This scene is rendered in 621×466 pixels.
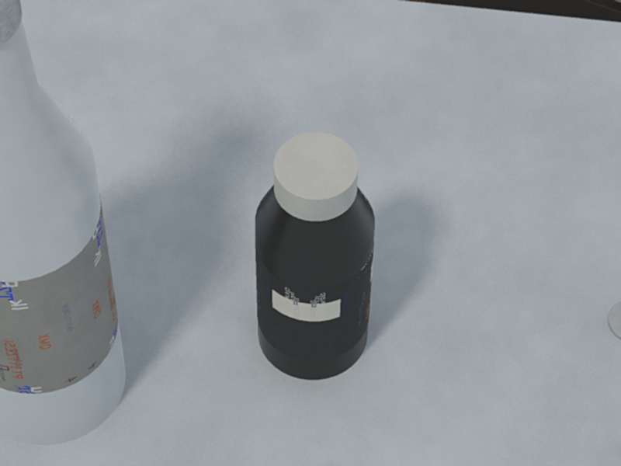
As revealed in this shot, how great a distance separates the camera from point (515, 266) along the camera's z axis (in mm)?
746

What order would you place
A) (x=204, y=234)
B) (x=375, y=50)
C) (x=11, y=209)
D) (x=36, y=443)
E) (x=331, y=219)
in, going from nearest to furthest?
(x=11, y=209)
(x=331, y=219)
(x=36, y=443)
(x=204, y=234)
(x=375, y=50)

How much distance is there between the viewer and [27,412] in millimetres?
675

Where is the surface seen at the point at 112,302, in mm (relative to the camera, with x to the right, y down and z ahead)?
(-73, 26, 660)

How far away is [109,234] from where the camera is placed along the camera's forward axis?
75.3 cm

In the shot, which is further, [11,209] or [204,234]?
[204,234]

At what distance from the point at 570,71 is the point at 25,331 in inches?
11.88

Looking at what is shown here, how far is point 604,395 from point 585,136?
0.131m

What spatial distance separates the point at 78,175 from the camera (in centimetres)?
58.9

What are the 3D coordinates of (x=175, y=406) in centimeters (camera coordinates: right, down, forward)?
(-5.3, 6.8, 70.6)

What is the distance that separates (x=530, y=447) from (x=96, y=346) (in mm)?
174

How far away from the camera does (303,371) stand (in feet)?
2.324

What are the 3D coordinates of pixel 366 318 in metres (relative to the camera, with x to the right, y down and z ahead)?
(0.022, 0.033, 0.703)

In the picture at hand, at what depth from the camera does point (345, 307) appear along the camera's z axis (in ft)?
2.214

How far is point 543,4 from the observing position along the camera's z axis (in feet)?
5.179

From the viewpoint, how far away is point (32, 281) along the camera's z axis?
0.603 m

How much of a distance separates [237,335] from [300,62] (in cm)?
14.7

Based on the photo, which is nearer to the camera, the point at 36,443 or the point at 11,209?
the point at 11,209

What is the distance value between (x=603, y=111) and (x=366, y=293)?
0.173 metres

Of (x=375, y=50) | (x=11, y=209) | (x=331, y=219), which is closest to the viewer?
(x=11, y=209)

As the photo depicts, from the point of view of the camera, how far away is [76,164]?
1.927 feet

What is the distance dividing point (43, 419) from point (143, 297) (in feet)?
0.257
